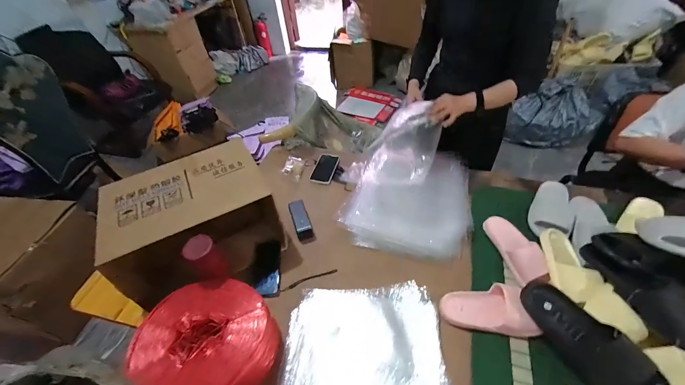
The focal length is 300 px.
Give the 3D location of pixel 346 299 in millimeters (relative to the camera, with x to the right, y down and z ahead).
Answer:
(11, 276, 763)

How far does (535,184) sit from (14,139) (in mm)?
1962

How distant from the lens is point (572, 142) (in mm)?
2221

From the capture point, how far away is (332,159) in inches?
46.72

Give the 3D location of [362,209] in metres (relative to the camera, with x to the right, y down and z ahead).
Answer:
(0.065, 0.055, 0.958)

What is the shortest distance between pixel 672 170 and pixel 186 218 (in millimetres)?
1671

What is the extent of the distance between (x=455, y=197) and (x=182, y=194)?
795mm

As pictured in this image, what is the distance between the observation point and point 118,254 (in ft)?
2.160

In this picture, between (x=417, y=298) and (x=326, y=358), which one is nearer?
(x=326, y=358)

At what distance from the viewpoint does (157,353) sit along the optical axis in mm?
625

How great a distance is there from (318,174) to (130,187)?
60.0cm

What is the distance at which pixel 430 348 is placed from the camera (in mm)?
671

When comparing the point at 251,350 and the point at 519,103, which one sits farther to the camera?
the point at 519,103

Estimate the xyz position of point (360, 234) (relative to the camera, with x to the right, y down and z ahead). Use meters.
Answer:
(0.055, 0.130, 0.913)

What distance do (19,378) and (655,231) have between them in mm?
1376

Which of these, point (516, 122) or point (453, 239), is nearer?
point (453, 239)

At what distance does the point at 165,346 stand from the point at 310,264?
0.391m

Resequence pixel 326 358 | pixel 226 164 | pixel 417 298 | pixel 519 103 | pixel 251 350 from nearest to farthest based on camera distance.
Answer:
pixel 251 350, pixel 326 358, pixel 417 298, pixel 226 164, pixel 519 103

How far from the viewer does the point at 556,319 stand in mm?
657

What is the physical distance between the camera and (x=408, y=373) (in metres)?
0.637

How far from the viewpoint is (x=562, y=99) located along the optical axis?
216.2 cm

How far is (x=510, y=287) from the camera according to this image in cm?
72.2

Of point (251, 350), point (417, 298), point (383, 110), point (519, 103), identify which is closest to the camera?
point (251, 350)
